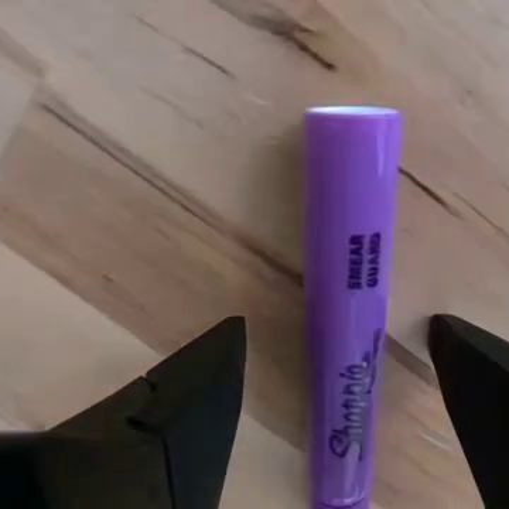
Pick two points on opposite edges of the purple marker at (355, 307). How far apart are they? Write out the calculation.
Actual span ≈ 1.7 cm
Edges: (306, 307), (386, 307)
Span in pixels = 386 − 306 = 80 px
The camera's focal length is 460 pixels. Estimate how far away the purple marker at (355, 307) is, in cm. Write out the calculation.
Distance = focal length × actual span ÷ span in pixels = 460 × 1.7 ÷ 80 = 9.8 cm
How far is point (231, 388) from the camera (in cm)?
9.0
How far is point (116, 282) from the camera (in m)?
0.114
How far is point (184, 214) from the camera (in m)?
0.106
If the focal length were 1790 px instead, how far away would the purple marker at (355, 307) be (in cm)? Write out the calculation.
Distance = focal length × actual span ÷ span in pixels = 1790 × 1.7 ÷ 80 = 38.0 cm
